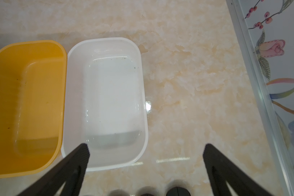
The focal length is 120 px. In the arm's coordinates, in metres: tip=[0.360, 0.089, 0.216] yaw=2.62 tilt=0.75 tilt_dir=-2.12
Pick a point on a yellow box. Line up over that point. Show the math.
Yellow box: at (24, 101)
Where the gripper would land: (145, 134)
Error right in the image ≈ -0.300 m
Error up in the image ≈ 0.064 m
Image right, in the arm's axes = (cos(yaw), sin(yaw)) = (cos(2.62), sin(2.62)) = (-0.867, 0.498)
Image up, in the arm's axes = (-sin(yaw), cos(yaw)) = (-0.498, -0.867)
Move = error right × image right + error up × image up = -0.300 × (-0.867, 0.498) + 0.064 × (-0.498, -0.867) = (0.228, -0.205) m
New position = tip + move = (0.360, 0.089) + (0.228, -0.205) = (0.588, -0.116) m
Length of the move = √(0.228² + (-0.205)²) = 0.307 m
Lined up already (within 0.02 m)? 0.307 ≥ 0.02, so no
